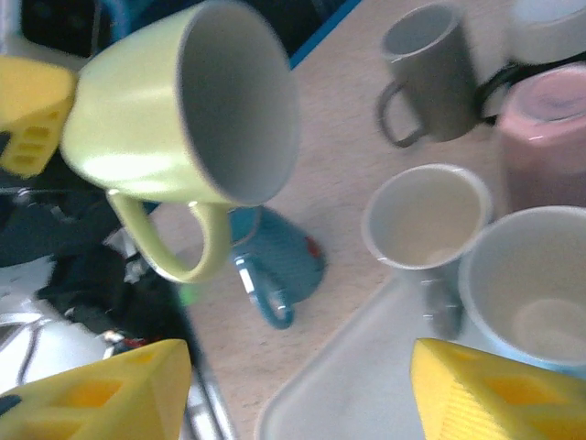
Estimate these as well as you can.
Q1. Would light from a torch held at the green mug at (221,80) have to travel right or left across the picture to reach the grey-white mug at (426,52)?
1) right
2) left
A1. 1)

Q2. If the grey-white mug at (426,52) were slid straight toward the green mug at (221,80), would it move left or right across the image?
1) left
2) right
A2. 1)

